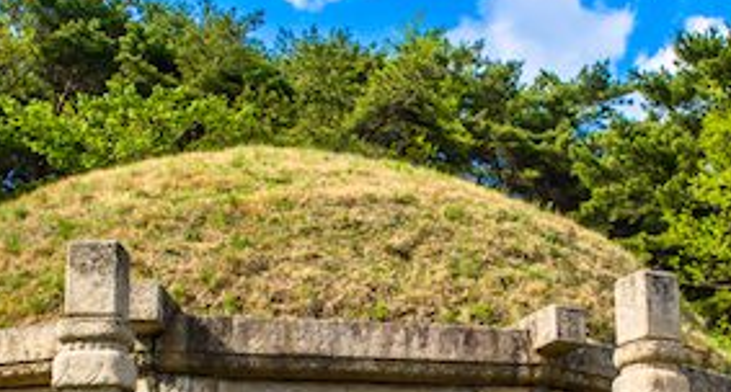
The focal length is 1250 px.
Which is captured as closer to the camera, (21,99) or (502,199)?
(502,199)

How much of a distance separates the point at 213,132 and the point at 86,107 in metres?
3.33

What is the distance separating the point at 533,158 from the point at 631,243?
727 cm

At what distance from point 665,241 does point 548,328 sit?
17.4 m

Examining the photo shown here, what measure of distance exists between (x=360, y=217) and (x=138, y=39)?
74.3ft

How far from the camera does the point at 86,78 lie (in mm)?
37132

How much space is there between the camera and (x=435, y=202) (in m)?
16.4

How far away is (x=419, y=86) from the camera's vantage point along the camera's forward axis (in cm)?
3629

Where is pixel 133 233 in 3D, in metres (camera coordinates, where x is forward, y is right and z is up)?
(14.89, -2.73, -0.45)

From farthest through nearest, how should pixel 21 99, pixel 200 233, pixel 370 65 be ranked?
1. pixel 370 65
2. pixel 21 99
3. pixel 200 233

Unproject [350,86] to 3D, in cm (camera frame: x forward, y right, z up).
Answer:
(3914, -46, 338)

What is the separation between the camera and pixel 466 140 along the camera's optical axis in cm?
3587

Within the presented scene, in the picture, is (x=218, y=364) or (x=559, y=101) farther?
(x=559, y=101)

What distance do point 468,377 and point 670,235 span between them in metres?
16.6

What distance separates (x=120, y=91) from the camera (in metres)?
32.8

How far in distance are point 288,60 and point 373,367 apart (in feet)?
105

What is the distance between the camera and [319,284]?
44.7 ft

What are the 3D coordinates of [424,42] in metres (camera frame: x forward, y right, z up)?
(39.68, 1.89, 4.81)

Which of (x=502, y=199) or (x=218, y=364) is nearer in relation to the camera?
(x=218, y=364)

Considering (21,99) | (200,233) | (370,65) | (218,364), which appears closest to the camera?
(218,364)

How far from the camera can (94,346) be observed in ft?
30.1

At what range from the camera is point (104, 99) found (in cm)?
3216

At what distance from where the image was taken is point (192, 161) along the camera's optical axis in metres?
18.8
